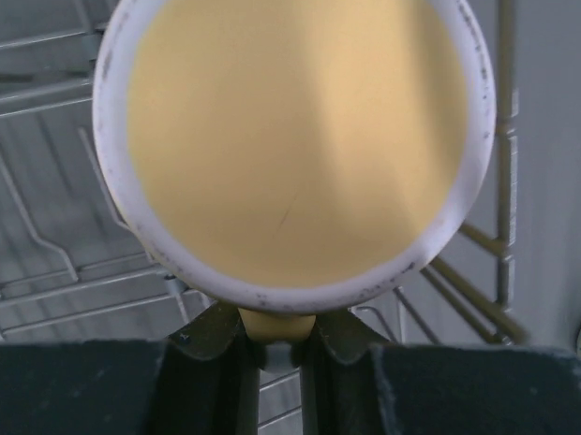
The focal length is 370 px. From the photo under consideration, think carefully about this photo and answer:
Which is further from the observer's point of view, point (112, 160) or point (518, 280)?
point (518, 280)

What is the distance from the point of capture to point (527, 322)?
306 mm

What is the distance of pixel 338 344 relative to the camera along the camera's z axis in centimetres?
7.2

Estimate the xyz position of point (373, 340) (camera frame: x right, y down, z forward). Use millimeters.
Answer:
(18, 26, 77)

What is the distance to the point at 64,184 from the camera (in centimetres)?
22.1

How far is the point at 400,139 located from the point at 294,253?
0.029 meters

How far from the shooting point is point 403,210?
6.9 centimetres

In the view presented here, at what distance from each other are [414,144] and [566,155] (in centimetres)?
25.9

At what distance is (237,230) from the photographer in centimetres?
6.8

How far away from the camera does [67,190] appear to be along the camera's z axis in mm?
223

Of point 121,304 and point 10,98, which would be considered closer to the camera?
point 10,98

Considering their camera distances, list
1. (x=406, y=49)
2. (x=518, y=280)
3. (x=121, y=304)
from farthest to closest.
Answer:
(x=518, y=280), (x=121, y=304), (x=406, y=49)

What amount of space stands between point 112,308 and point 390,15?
256 millimetres

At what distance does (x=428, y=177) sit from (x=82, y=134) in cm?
20.9

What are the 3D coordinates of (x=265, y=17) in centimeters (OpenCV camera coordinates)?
(-0.4, -3.5, 6.4)

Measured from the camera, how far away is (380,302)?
10.94 inches

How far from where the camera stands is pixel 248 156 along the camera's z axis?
0.221 ft

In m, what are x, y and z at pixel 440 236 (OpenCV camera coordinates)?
(0.029, 0.004, 0.071)

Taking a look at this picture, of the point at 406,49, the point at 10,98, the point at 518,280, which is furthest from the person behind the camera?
the point at 518,280

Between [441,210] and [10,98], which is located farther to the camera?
[10,98]

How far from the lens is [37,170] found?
0.711 ft

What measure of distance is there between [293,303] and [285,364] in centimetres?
3.3
